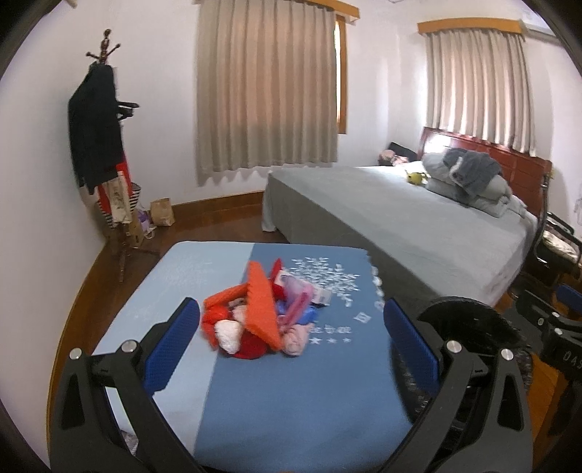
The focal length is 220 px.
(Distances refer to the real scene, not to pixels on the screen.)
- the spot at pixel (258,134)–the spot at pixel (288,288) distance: 2.02 m.
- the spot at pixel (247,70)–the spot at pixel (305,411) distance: 2.36 m.
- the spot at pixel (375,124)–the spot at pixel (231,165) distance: 1.98 m.
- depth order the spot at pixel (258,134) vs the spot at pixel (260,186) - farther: The spot at pixel (260,186).
